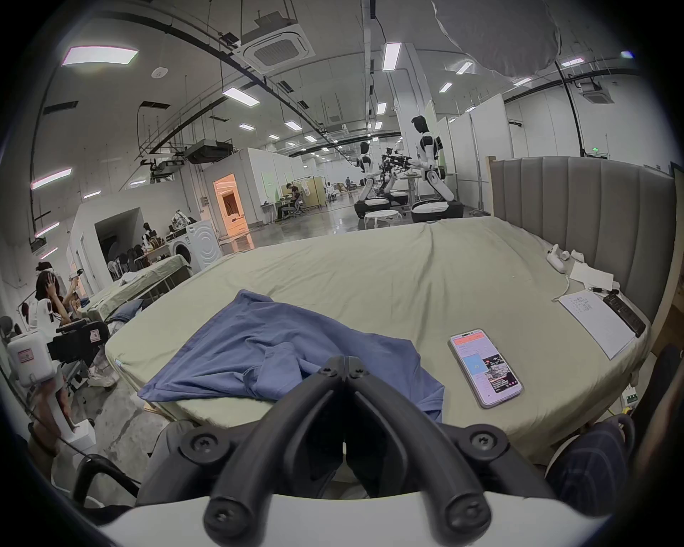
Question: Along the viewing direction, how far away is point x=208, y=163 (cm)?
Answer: Around 631.0 cm

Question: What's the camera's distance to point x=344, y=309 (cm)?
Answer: Around 47.7 cm

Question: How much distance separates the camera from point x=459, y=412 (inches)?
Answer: Around 7.7 in

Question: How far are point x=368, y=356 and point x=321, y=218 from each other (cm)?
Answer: Around 573.7 cm

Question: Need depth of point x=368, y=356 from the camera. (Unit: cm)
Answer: Around 28.1 cm

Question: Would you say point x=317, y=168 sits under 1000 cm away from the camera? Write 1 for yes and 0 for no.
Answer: 1

